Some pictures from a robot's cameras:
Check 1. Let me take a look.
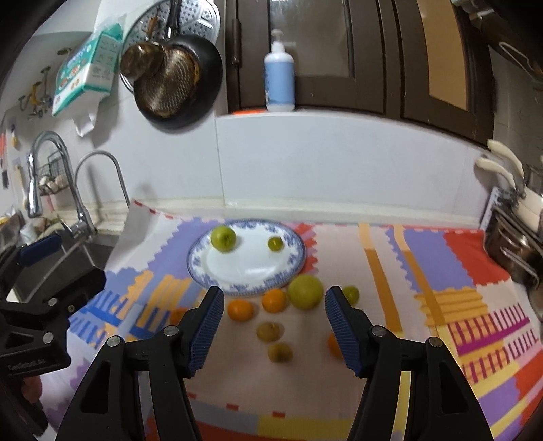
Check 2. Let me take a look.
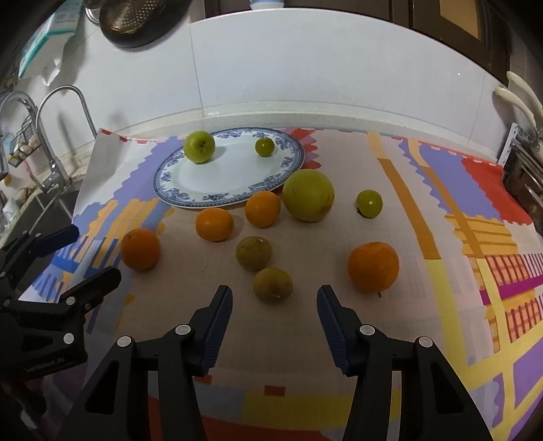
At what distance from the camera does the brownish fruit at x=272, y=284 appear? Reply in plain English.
The brownish fruit at x=272, y=284 has a depth from the camera of 0.139 meters.

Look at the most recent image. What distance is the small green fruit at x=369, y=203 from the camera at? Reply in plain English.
Measured from the camera, the small green fruit at x=369, y=203 is 0.193 meters away.

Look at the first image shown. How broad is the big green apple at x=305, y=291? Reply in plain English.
The width across the big green apple at x=305, y=291 works out to 0.049 meters.

